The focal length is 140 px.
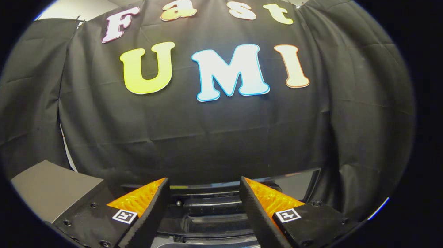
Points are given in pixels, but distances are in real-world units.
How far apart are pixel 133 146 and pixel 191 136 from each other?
12.63 inches

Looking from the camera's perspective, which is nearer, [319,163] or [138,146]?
[138,146]

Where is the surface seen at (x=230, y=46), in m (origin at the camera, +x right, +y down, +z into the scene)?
(0.055, -0.463, 0.648)

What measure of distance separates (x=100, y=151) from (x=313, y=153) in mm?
1275

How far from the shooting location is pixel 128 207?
0.071 meters

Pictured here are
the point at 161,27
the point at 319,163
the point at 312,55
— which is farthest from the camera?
the point at 319,163

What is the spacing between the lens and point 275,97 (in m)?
0.694

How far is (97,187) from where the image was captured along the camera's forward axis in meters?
0.170

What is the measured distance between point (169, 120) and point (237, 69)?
0.434m

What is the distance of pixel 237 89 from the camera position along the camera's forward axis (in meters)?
0.676

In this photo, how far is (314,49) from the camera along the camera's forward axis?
0.674 meters

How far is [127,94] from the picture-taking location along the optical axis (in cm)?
61.6

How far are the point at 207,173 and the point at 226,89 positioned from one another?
0.503 m

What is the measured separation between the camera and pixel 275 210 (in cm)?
8.1

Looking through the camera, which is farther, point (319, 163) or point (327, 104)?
point (319, 163)

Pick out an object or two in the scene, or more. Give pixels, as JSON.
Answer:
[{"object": "raised lid", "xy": [296, 183]}]

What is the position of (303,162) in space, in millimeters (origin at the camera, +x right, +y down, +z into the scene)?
(526, 273, 780)

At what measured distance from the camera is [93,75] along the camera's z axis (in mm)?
523
